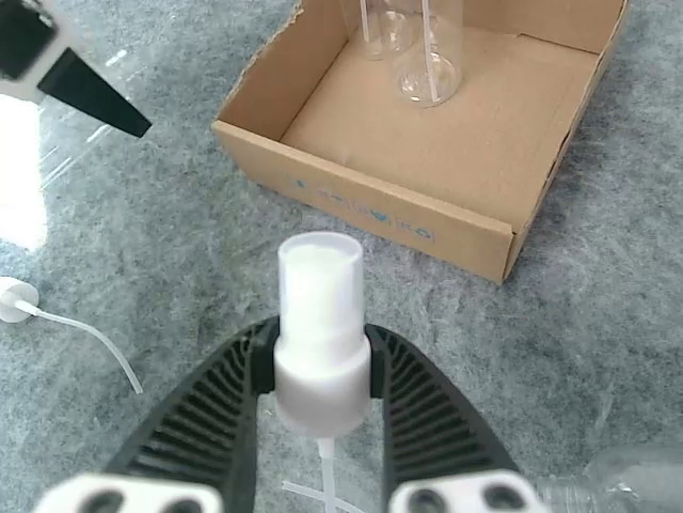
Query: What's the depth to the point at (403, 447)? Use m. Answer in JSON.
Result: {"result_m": 0.089}
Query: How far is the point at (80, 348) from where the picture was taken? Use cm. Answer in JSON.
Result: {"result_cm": 27.7}
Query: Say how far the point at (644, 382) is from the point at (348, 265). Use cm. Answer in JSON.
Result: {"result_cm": 17.1}
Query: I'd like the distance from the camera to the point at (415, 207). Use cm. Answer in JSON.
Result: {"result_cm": 21.2}
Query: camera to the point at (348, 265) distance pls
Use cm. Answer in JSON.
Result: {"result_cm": 11.0}
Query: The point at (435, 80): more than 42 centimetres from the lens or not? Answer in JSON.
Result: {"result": false}
